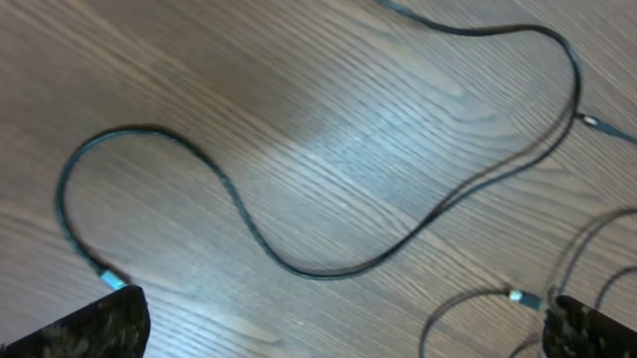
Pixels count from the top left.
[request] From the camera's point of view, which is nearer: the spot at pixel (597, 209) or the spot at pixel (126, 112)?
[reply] the spot at pixel (126, 112)
